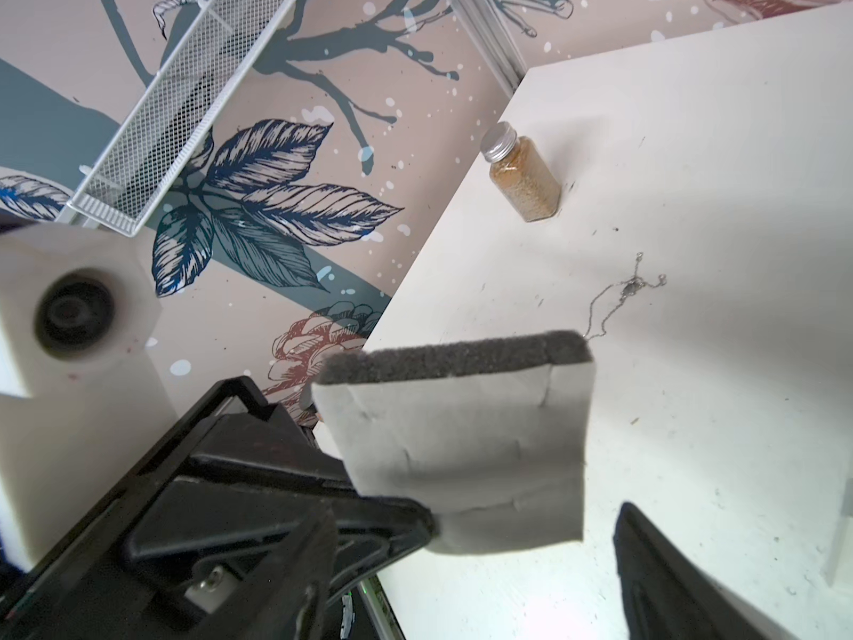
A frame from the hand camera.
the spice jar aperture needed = 6 centimeters
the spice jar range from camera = 41 centimeters
